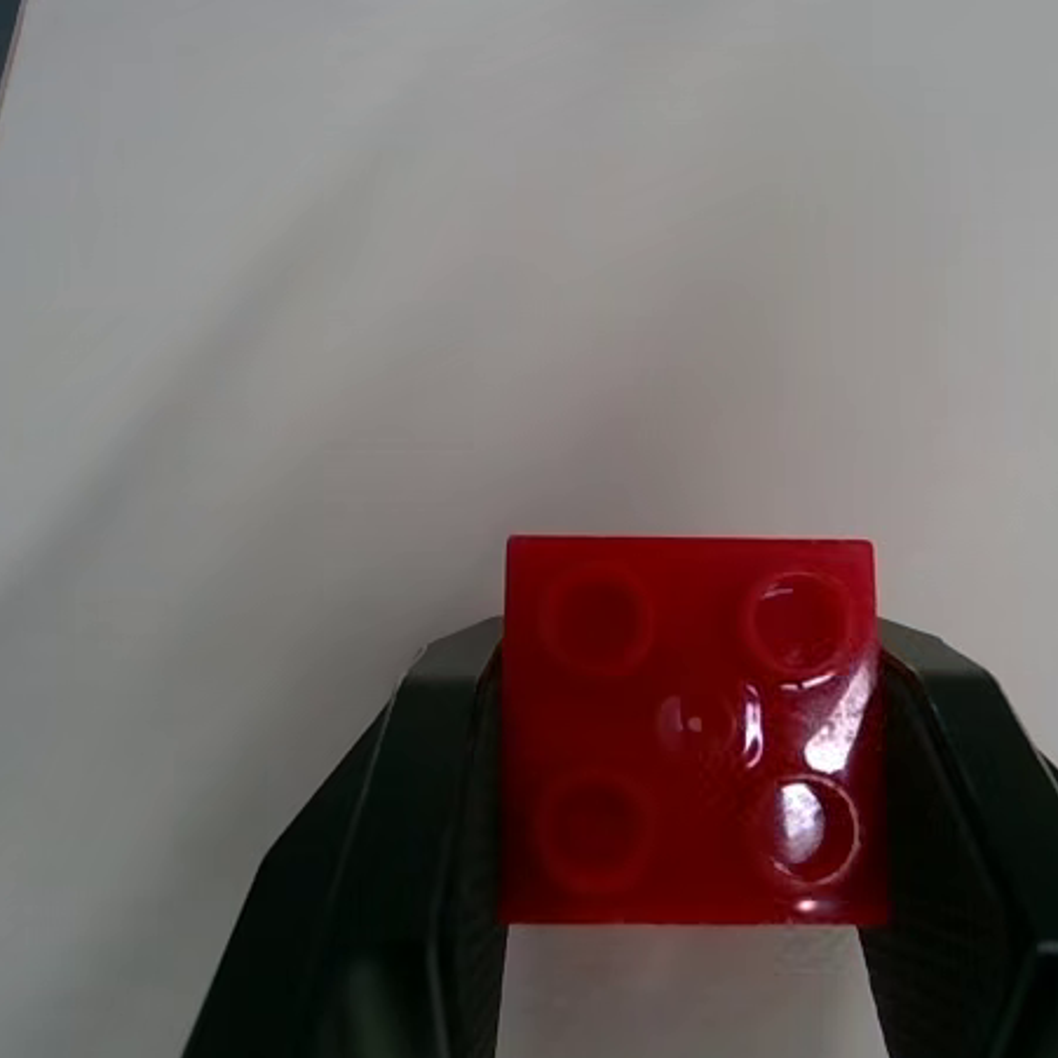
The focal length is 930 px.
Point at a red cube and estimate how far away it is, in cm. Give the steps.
Pixel: (695, 780)
Edges: (694, 540), (694, 923)
Span in the image = 923 - 540 = 383 px
Real span ≈ 3.1 cm
Distance = focal length · real span / span in the image = 930 · 3.1 / 383 = 7.5 cm
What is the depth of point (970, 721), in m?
0.070
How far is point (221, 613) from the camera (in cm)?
11.0
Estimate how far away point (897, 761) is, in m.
0.074
